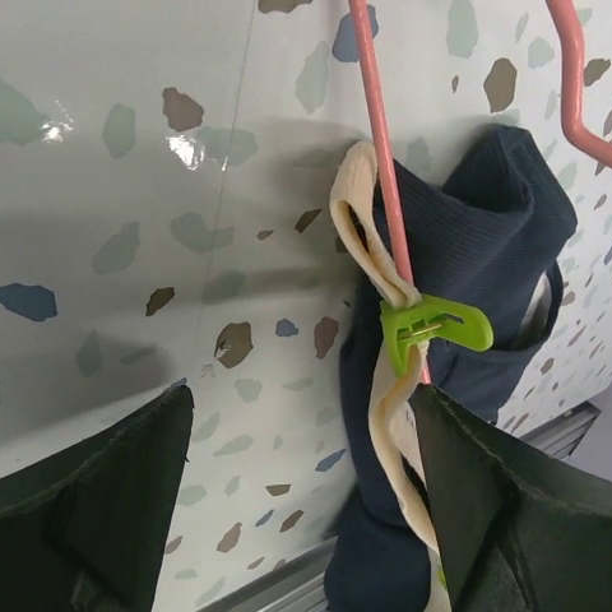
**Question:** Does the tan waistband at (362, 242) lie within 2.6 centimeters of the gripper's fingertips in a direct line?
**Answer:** No

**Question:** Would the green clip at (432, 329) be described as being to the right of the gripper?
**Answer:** Yes

